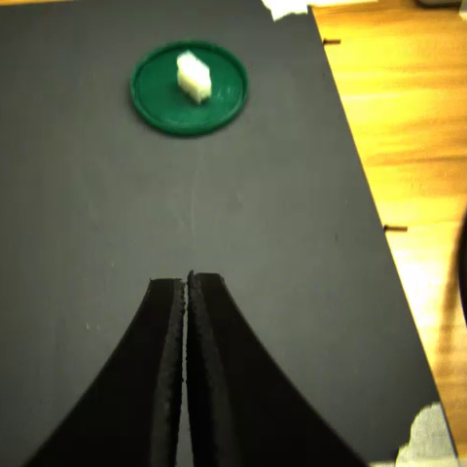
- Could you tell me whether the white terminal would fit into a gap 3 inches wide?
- yes
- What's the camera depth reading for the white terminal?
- 15.6 inches
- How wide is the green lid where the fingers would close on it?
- 3.2 inches
